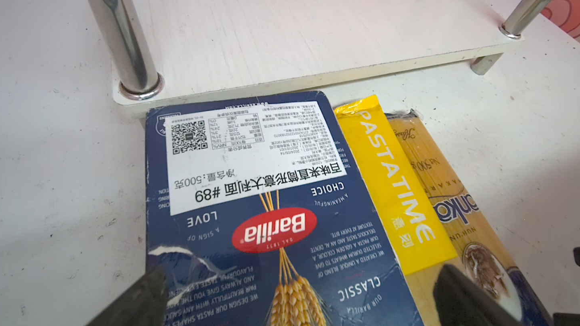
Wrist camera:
Please say whether the wide Barilla box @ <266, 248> lies to the right of the robot's hand. Nope
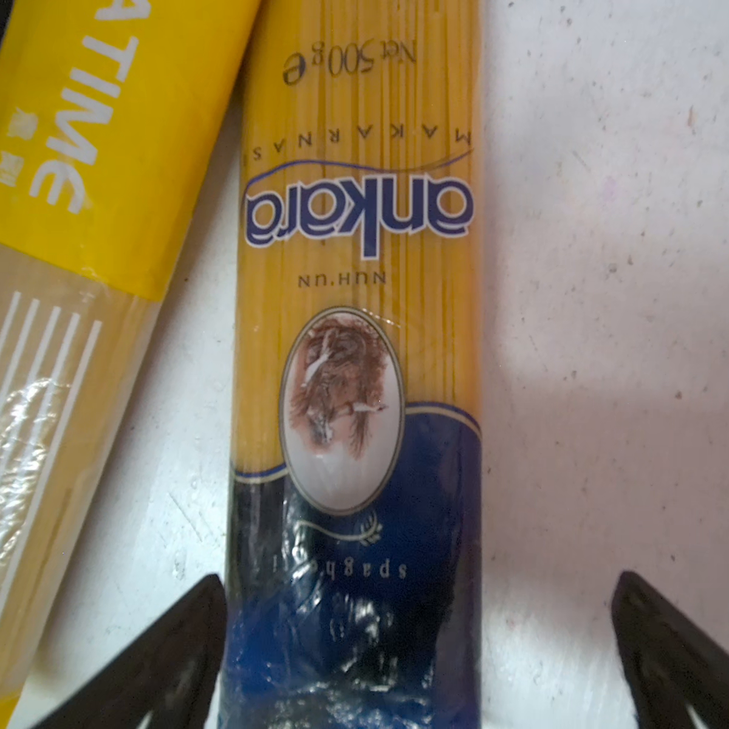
Please say whether the dark blue bag @ <357, 253> lies to the right of the robot's hand. Nope
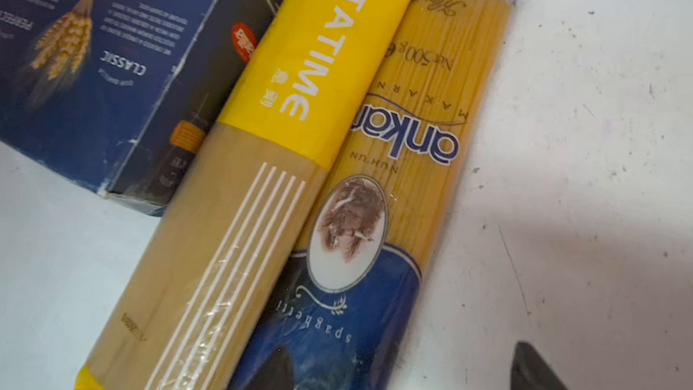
Please say whether the yellow PASTATIME bag @ <282, 132> lies to the right of the robot's hand. Nope
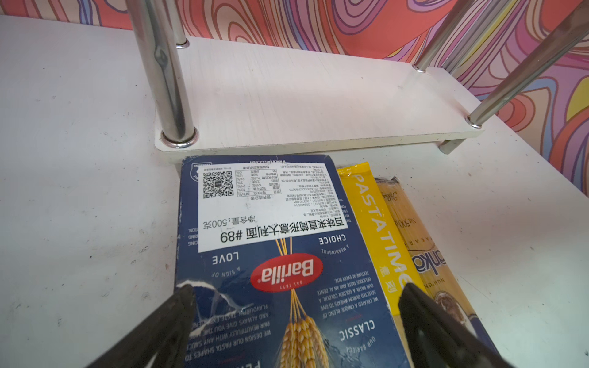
Please say whether the wide Barilla box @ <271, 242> lies to the right of the robot's hand. Nope
